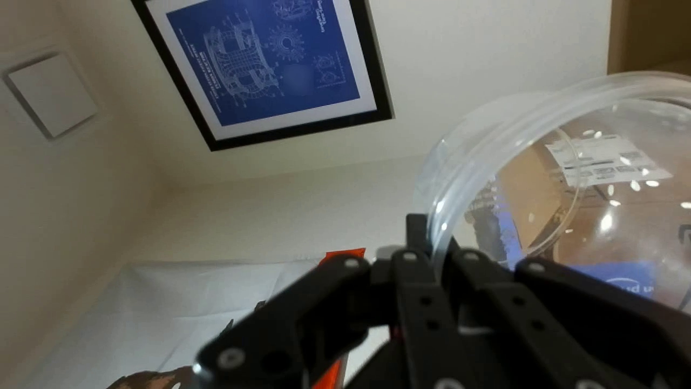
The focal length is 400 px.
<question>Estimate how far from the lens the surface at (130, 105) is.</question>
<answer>approx. 154.8 cm</answer>
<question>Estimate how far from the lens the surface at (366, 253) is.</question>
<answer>approx. 109.3 cm</answer>
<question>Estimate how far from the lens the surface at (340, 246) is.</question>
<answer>approx. 113.9 cm</answer>
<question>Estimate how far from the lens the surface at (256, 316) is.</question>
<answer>approx. 9.8 cm</answer>
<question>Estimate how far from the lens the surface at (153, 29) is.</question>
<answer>approx. 137.0 cm</answer>
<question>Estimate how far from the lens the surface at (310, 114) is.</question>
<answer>approx. 143.9 cm</answer>
